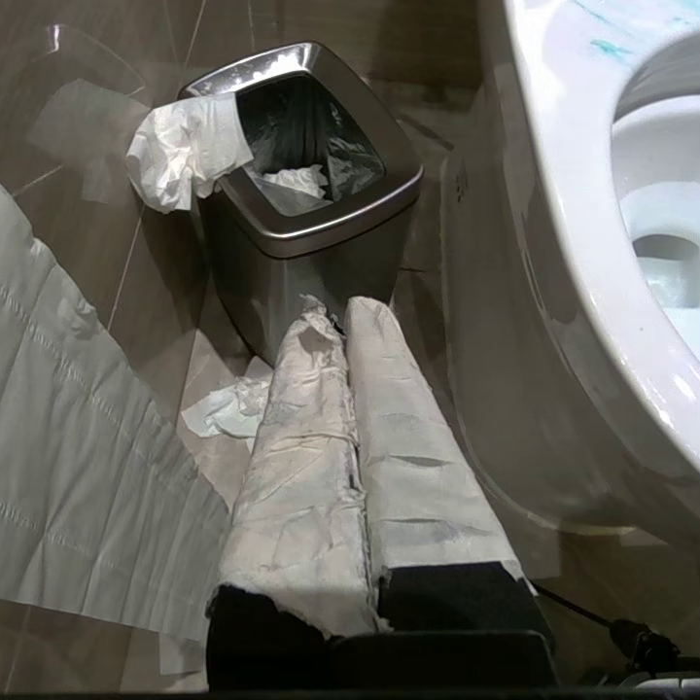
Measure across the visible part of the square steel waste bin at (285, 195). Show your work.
True size ≈ 21.5 cm
Edges: (205, 236), (406, 136)
Apparent size = √((406 - 205)² + (236 - 136)²) = 225 px
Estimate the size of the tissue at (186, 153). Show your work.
True size ≈ 10.2 cm
Edges: (127, 171), (244, 137)
Apparent size = √((244 - 127)² + (171 - 137)²) = 122 px
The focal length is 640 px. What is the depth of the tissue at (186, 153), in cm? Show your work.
Depth = focal length × true size / apparent size = 640 × 10.2 / 122 = 53.5 cm
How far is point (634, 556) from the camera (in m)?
0.680
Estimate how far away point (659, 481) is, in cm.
35.7
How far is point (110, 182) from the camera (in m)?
0.488
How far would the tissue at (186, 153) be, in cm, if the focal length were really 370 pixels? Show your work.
Depth = focal length × true size / apparent size = 370 × 10.2 / 122 = 30.9 cm
